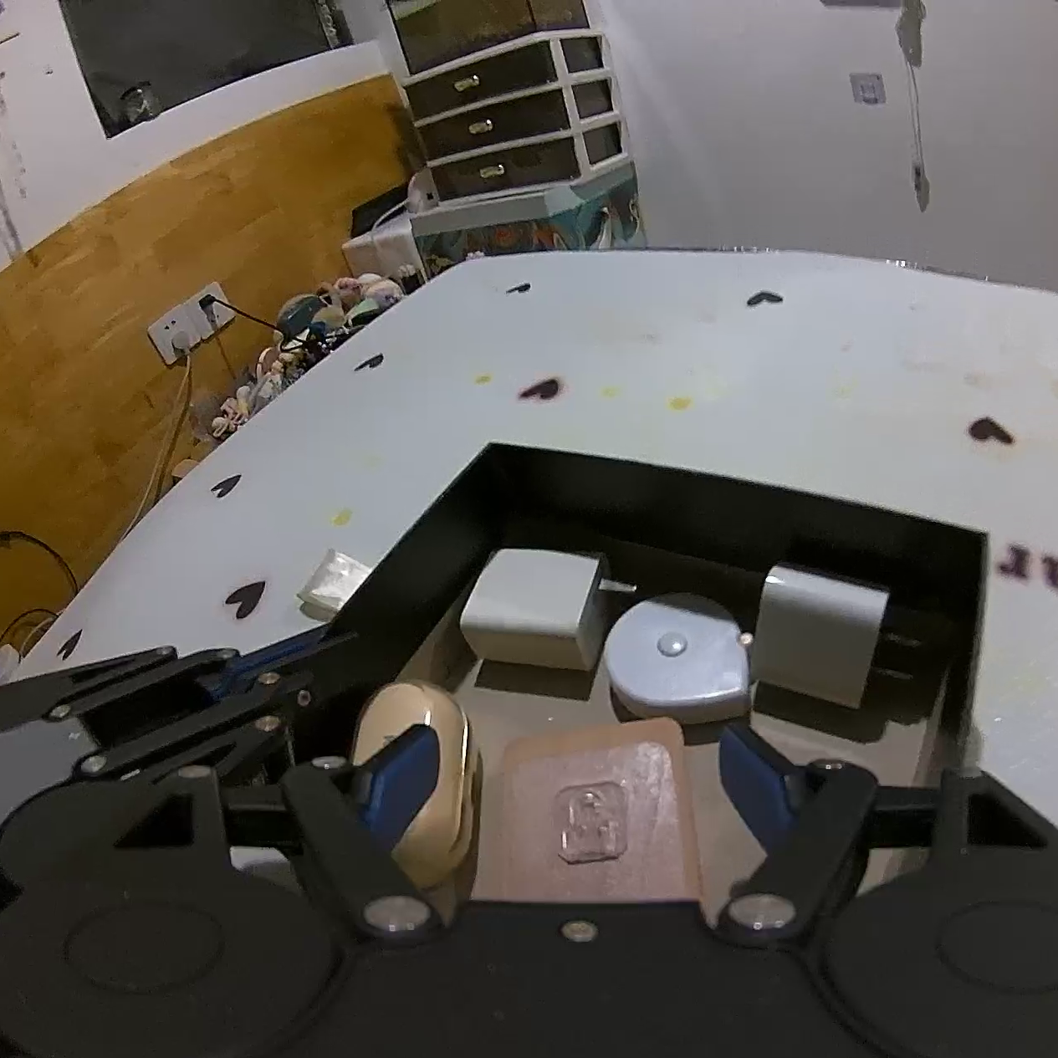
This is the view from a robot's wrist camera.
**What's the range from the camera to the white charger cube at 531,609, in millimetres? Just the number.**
237

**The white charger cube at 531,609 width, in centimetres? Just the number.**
5.5

